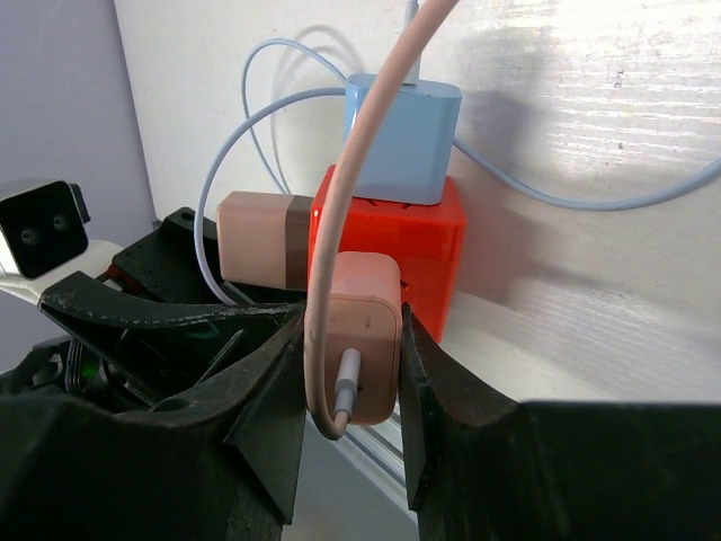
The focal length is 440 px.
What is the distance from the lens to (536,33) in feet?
0.534

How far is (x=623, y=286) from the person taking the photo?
0.530ft

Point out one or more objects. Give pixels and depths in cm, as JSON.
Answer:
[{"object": "red cube", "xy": [394, 241], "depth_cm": 16.1}, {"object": "pink plug", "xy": [355, 327], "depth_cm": 12.7}]

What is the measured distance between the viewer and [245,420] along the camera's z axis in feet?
0.243

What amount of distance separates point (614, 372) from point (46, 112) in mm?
678

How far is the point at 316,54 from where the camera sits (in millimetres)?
266

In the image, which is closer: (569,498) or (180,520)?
(569,498)

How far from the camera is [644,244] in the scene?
15.2 cm

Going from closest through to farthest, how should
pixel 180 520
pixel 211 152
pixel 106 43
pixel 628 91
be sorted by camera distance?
1. pixel 180 520
2. pixel 628 91
3. pixel 211 152
4. pixel 106 43

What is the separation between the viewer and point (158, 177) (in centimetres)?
60.3

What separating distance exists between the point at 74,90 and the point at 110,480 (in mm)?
684

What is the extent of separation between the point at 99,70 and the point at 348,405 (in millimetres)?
653

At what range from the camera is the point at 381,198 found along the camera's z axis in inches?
6.58

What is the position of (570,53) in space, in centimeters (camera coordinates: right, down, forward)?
(7.1, -7.6, 15.5)

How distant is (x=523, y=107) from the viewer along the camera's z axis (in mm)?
174

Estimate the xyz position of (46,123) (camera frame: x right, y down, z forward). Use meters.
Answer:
(-0.412, -0.185, 0.557)

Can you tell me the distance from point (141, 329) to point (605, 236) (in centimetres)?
19.6

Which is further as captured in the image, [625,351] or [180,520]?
[625,351]
